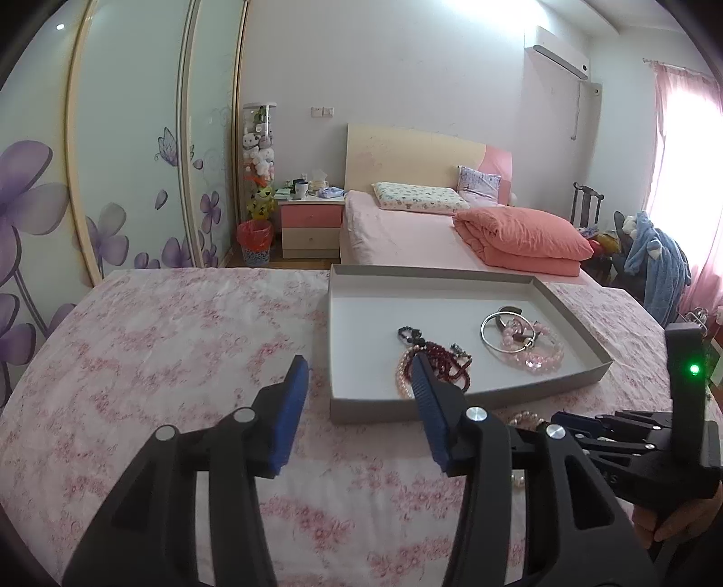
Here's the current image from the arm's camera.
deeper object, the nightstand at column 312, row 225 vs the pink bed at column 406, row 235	the nightstand
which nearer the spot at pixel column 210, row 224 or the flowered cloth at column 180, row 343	the flowered cloth at column 180, row 343
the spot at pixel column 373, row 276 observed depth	0.4 meters
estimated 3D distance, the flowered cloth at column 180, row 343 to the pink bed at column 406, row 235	1.3 meters
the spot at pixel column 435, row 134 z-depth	1.9 meters
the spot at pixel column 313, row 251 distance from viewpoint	2.0 meters
